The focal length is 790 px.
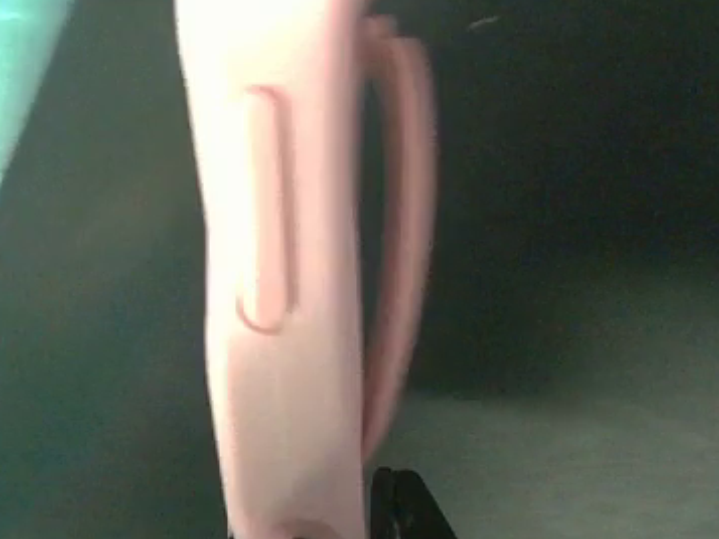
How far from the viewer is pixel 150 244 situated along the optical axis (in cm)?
20.8

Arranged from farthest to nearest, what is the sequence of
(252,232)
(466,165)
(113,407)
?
(113,407), (466,165), (252,232)

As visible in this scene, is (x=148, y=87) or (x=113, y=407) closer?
(x=148, y=87)

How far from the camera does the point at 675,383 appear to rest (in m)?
0.145

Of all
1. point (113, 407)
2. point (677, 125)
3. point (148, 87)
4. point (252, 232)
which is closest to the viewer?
point (252, 232)

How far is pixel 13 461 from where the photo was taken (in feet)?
0.832

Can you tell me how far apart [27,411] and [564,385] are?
0.565ft

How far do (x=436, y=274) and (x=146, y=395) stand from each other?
3.80 inches

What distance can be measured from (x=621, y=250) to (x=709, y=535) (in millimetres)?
54

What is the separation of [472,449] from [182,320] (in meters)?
0.083

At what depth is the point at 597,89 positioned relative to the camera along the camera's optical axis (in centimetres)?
14.5

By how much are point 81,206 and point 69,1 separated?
0.187 ft

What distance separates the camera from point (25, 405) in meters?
0.245

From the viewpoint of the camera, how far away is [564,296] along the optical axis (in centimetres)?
15.3

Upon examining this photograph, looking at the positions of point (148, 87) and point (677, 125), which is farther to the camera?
point (148, 87)

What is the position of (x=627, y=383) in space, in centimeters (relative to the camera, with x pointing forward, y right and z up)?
(15.0, 5.0, -2.1)

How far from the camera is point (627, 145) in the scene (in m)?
0.143

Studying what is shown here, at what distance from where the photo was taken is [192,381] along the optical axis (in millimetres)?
207

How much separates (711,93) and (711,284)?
33 millimetres

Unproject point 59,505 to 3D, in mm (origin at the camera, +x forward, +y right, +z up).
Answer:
(244, -94, -74)

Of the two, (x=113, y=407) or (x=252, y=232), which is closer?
(x=252, y=232)

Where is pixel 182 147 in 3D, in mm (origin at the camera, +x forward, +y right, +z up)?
(197, -45, 31)

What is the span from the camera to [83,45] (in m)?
0.210
